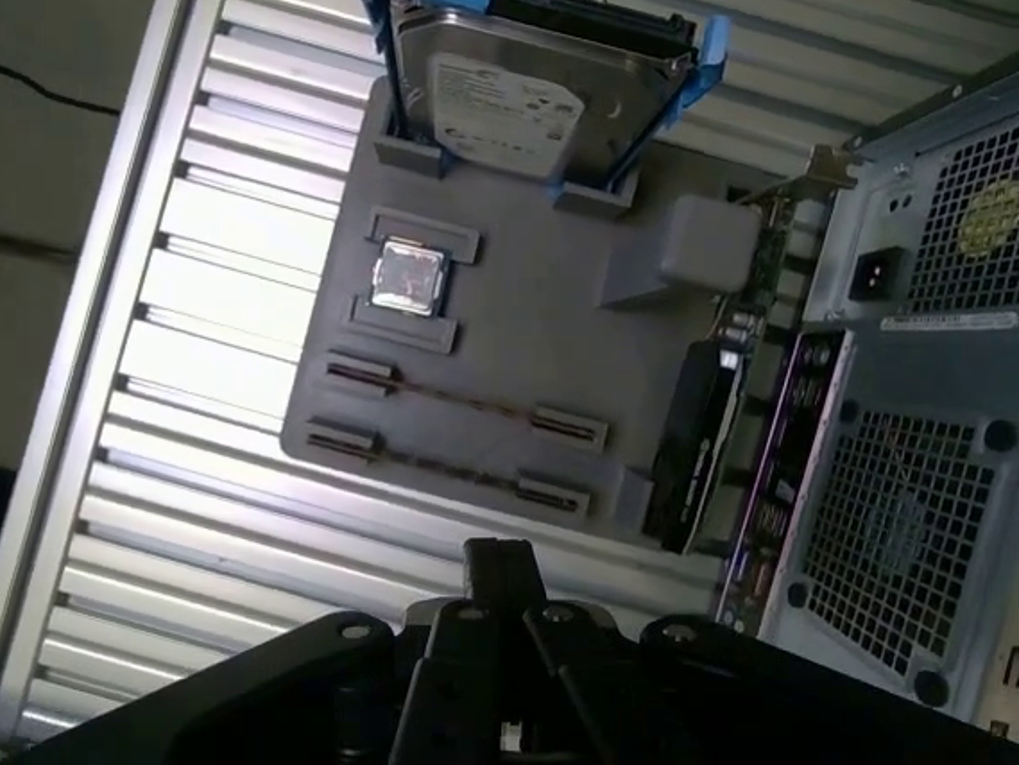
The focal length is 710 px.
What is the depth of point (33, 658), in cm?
37.2
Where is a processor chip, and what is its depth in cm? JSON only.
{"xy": [407, 267], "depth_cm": 35.5}
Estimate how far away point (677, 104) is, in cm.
24.2
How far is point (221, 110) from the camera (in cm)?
37.6
